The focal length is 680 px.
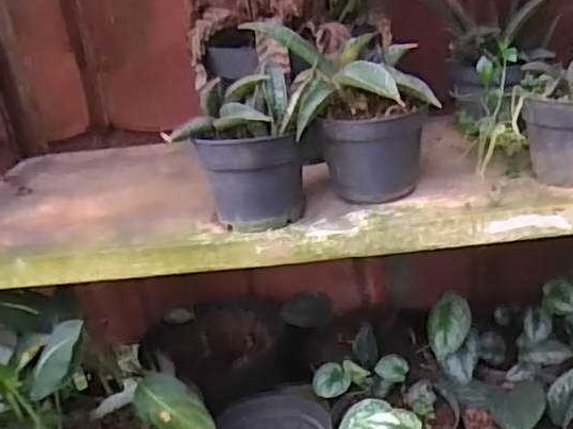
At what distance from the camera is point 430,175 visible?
2.615 ft

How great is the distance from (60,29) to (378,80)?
724mm

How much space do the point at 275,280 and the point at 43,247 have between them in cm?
54.0

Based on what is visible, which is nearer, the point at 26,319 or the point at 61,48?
the point at 26,319

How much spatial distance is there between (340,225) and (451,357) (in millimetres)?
341

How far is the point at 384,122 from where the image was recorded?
2.206 ft

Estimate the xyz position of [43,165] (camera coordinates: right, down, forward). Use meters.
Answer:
(-0.342, -0.068, 1.046)

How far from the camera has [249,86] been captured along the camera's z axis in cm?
67.0

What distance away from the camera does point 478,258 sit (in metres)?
1.25

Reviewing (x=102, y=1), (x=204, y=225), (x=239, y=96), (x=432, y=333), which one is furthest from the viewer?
(x=102, y=1)

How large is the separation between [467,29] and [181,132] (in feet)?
1.36

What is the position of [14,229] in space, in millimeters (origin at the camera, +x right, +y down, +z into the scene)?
(-291, 19, 796)

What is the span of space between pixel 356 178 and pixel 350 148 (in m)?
0.03

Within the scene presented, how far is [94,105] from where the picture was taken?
119.4cm

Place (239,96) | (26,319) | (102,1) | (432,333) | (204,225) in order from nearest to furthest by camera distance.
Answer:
(239,96) → (204,225) → (26,319) → (432,333) → (102,1)

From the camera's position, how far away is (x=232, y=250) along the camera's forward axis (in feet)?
2.30

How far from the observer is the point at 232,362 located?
1.17m

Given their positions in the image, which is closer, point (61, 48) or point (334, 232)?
point (334, 232)

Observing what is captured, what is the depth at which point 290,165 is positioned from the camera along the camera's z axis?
2.272 ft

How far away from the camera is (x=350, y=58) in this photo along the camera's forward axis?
68.1cm

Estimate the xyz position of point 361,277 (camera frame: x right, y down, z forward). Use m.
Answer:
(0.145, 0.121, 1.280)

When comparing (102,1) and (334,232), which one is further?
(102,1)

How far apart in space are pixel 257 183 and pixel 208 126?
70mm
